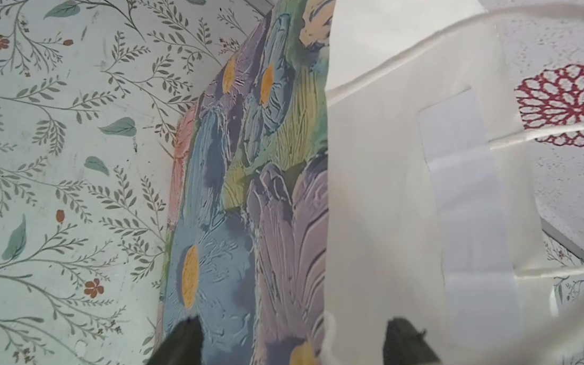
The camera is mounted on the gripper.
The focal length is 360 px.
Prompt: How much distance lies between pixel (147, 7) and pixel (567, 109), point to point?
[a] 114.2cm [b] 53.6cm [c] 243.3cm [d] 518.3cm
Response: [b] 53.6cm

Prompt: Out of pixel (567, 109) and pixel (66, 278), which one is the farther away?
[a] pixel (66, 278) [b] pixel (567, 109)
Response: [b] pixel (567, 109)

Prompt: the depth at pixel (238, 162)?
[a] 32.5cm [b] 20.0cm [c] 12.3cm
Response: [b] 20.0cm

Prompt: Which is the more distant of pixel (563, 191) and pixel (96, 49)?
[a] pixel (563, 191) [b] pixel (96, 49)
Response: [a] pixel (563, 191)

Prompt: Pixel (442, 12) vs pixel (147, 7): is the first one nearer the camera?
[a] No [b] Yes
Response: [b] Yes

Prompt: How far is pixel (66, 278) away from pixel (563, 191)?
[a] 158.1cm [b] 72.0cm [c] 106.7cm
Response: [b] 72.0cm

